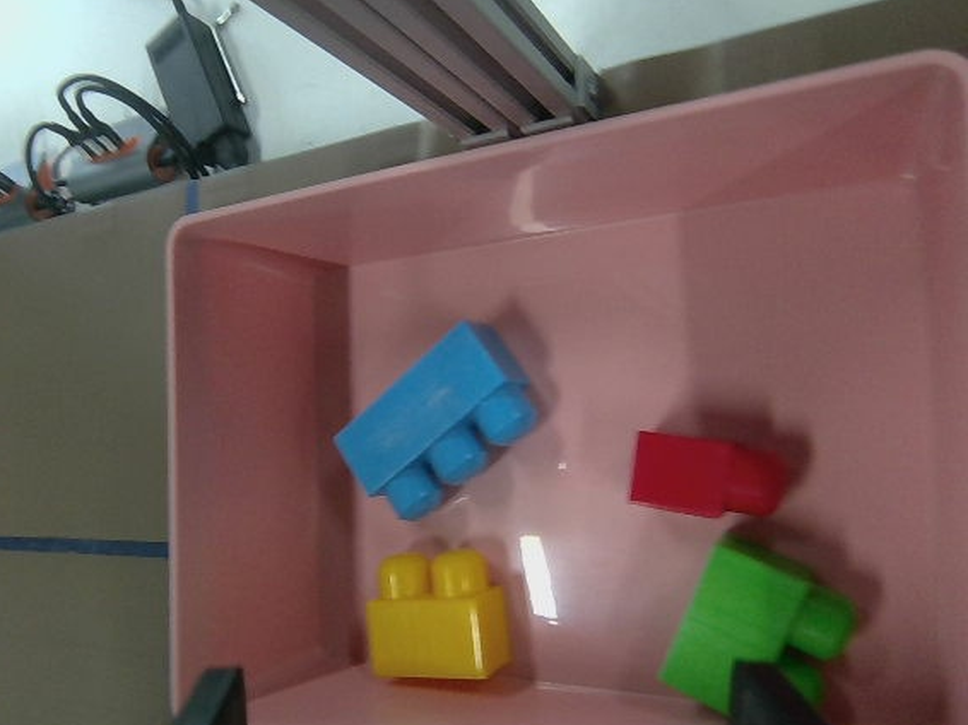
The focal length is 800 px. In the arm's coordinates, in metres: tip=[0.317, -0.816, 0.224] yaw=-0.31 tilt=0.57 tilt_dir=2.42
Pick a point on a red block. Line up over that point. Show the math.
Red block: pixel (691, 476)
Where the gripper would land: (698, 573)
Error right in the picture ≈ -0.001 m
Error up in the picture ≈ 0.040 m
Picture right, in the arm's axes = (cos(yaw), sin(yaw)) = (cos(-0.31), sin(-0.31)) = (0.952, -0.305)
Picture up, in the arm's axes = (-sin(yaw), cos(yaw)) = (0.305, 0.952)
Move = error right × picture right + error up × picture up = -0.001 × (0.952, -0.305) + 0.040 × (0.305, 0.952) = (0.011, 0.038) m
Target = tip + move = (0.317, -0.816) + (0.011, 0.038) = (0.328, -0.778) m
Distance to move = √(0.011² + 0.038²) = 0.040 m
Lined up already (within 0.02 m)? 0.040 ≥ 0.02, so no
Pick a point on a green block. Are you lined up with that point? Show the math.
Green block: pixel (760, 609)
Where the gripper would land: (698, 573)
Error right in the picture ≈ 0.023 m
Error up in the picture ≈ -0.013 m
Picture right, in the arm's axes = (cos(yaw), sin(yaw)) = (cos(-0.31), sin(-0.31)) = (0.952, -0.305)
Picture up, in the arm's axes = (-sin(yaw), cos(yaw)) = (0.305, 0.952)
Move = error right × picture right + error up × picture up = 0.023 × (0.952, -0.305) + (-0.013) × (0.305, 0.952) = (0.018, -0.019) m
Target = tip + move = (0.317, -0.816) + (0.018, -0.019) = (0.335, -0.835) m
Distance to move = √(0.018² + (-0.019)²) = 0.026 m
Lined up (within 0.02 m)? 0.026 ≥ 0.02, so no
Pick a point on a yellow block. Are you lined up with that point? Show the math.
Yellow block: pixel (445, 633)
Where the gripper would land: (698, 573)
Error right in the picture ≈ -0.122 m
Error up in the picture ≈ -0.034 m
Picture right, in the arm's axes = (cos(yaw), sin(yaw)) = (cos(-0.31), sin(-0.31)) = (0.952, -0.305)
Picture up, in the arm's axes = (-sin(yaw), cos(yaw)) = (0.305, 0.952)
Move = error right × picture right + error up × picture up = -0.122 × (0.952, -0.305) + (-0.034) × (0.305, 0.952) = (-0.127, 0.005) m
Target = tip + move = (0.317, -0.816) + (-0.127, 0.005) = (0.190, -0.811) m
Distance to move = √((-0.127)² + 0.005²) = 0.127 m
Lined up (within 0.02 m)? 0.127 ≥ 0.02, so no
